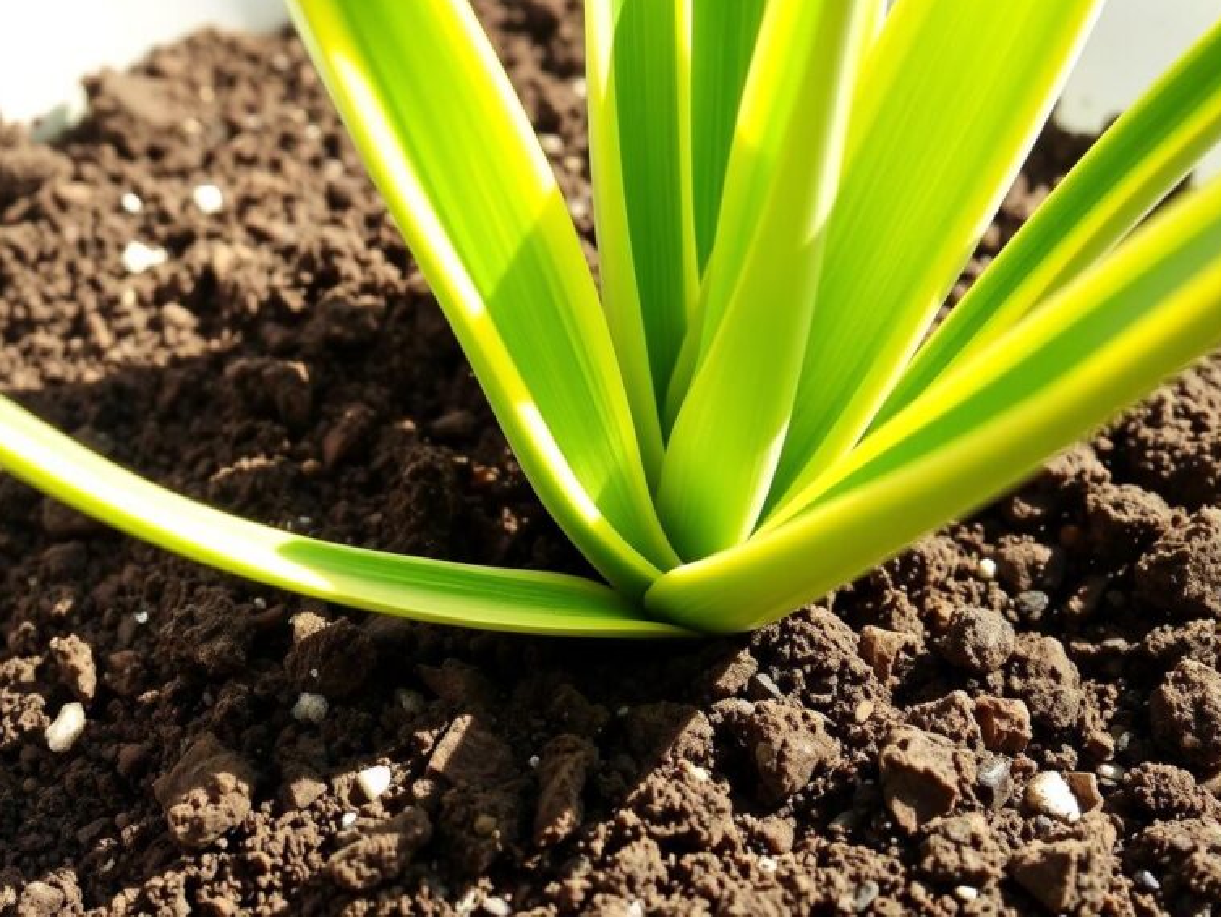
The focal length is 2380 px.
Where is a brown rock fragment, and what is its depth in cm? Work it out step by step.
Location: (206, 793)
Edges: (180, 844), (227, 746)
Size in pixels = sqrt((227 - 180)**2 + (844 - 746)**2) = 109 px
True size ~ 1.2 cm
Distance = focal length * true size / size in pixels = 2380 * 1.2 / 109 = 26.2 cm
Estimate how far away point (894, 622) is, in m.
0.277
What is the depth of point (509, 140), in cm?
24.4
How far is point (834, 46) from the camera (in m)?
0.207
